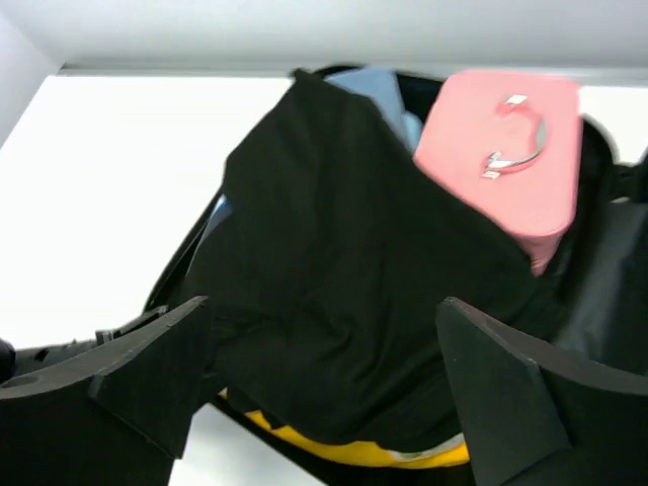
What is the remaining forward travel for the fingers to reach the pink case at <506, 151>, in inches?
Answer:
7.3 in.
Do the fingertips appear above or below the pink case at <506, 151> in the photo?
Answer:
Below.
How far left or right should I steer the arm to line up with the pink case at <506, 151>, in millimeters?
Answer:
146 mm right.
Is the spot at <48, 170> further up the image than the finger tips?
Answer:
Yes.
